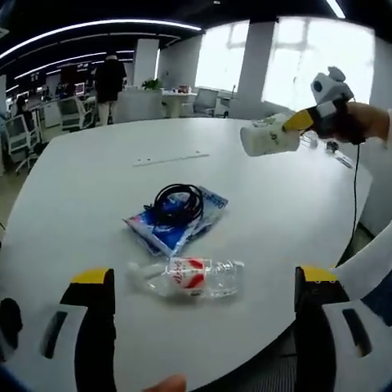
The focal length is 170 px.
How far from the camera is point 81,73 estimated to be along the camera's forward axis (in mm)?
2038

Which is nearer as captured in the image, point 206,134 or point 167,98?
point 206,134

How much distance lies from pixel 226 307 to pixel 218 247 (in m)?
0.120

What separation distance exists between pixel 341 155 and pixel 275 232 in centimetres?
149.5

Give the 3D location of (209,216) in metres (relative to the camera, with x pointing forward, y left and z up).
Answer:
(0.372, -0.029, -0.043)

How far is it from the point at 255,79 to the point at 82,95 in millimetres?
3243

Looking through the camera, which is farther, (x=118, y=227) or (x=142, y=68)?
(x=142, y=68)

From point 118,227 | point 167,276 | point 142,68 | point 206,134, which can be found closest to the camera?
point 167,276

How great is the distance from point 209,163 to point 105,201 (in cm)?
36.4

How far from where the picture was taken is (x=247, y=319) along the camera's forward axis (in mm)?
207

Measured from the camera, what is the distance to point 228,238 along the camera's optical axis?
0.339 meters

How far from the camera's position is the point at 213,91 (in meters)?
2.797

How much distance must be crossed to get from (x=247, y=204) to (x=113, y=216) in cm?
32.9

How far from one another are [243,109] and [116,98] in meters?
2.069

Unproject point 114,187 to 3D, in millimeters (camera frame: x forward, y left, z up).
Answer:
(434, 223, 23)

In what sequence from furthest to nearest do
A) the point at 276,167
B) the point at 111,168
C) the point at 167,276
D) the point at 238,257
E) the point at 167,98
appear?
1. the point at 167,98
2. the point at 276,167
3. the point at 111,168
4. the point at 238,257
5. the point at 167,276

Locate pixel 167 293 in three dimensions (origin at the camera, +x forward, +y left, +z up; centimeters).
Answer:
(23.4, 4.7, -15.1)

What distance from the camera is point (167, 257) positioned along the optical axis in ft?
0.887

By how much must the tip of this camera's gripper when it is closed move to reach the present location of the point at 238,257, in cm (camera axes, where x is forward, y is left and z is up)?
(18.0, -7.7, -6.7)

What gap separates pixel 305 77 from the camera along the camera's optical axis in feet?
5.505

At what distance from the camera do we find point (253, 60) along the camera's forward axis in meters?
2.246

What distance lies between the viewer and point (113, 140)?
27.57 inches

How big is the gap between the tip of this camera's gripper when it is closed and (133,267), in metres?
0.149

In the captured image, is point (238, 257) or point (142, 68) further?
point (142, 68)

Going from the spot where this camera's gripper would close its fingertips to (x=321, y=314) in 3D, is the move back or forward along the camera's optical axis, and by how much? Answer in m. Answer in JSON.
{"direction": "back", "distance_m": 0.083}

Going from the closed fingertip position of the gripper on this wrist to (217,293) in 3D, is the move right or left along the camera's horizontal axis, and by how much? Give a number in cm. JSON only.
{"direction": "right", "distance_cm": 2.7}

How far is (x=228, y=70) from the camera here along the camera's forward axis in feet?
9.594
